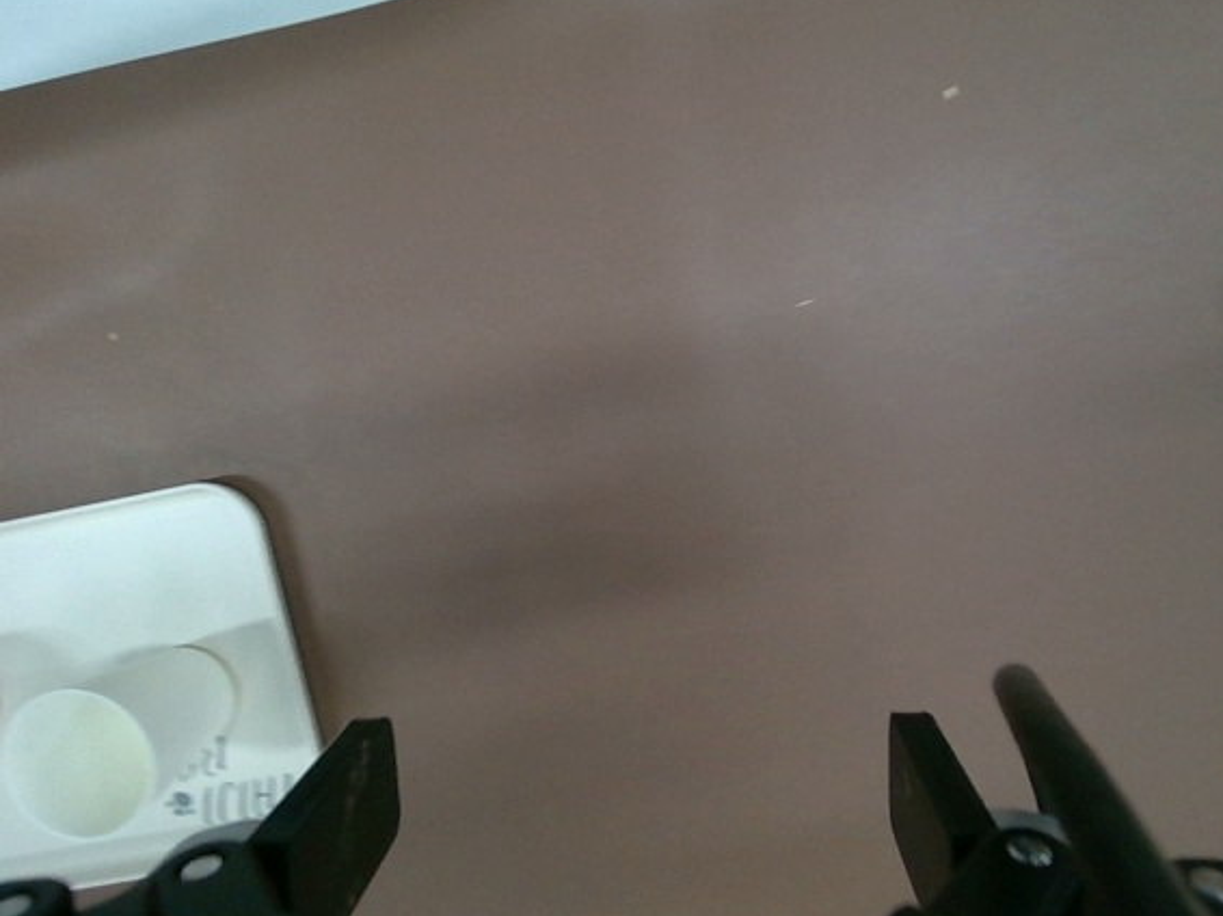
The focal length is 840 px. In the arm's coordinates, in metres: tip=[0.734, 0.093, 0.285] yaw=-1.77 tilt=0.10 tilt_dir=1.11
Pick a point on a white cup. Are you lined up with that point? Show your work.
White cup: at (89, 752)
Spot straight below the gripper: (721, 485)
Gap right in the image ≈ -0.315 m
Gap up in the image ≈ -0.123 m
Image right, in the arm's axes = (cos(yaw), sin(yaw)) = (cos(-1.77), sin(-1.77)) = (-0.198, -0.980)
Image up, in the arm's axes = (-sin(yaw), cos(yaw)) = (0.980, -0.198)
Move = gap right × image right + gap up × image up = -0.315 × (-0.198, -0.980) + (-0.123) × (0.980, -0.198) = (-0.058, 0.333) m
Target = tip + move = (0.734, 0.093) + (-0.058, 0.333) = (0.676, 0.426) m
Distance to move = √((-0.058)² + 0.333²) = 0.338 m
Lined up (within 0.02 m)? 0.338 ≥ 0.02, so no
